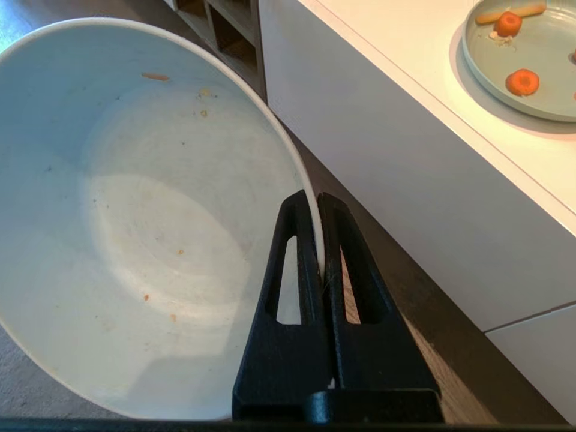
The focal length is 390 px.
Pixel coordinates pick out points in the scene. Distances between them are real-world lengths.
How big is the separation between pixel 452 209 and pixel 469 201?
38mm

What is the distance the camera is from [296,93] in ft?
2.19

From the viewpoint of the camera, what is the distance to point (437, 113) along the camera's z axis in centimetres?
42.5

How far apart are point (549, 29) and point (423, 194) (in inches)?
9.65

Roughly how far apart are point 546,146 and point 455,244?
179mm

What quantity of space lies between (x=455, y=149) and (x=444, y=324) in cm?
42.6

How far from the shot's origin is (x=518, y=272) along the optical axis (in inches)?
18.09

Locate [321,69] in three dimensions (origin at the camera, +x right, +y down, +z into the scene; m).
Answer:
(0.047, -0.210, 0.555)

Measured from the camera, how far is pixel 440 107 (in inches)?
16.86

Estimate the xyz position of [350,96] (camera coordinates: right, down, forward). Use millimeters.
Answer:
(86, -164, 534)

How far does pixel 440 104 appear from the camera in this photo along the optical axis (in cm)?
43.1

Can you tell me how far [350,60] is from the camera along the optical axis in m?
0.49

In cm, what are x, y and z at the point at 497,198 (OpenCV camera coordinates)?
(22.6, -1.8, 41.8)

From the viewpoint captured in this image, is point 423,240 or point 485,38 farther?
point 423,240

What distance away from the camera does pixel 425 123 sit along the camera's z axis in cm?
44.3

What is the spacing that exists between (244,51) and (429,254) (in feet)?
1.90

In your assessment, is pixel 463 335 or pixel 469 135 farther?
pixel 463 335

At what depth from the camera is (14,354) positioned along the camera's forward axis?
27.74 inches

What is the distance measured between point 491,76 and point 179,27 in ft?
3.04

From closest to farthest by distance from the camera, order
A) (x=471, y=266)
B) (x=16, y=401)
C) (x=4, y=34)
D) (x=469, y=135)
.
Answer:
1. (x=469, y=135)
2. (x=471, y=266)
3. (x=16, y=401)
4. (x=4, y=34)

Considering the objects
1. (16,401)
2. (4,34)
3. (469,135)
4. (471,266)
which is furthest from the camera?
(4,34)

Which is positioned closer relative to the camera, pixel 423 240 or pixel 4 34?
pixel 423 240

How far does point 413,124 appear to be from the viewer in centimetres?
46.1
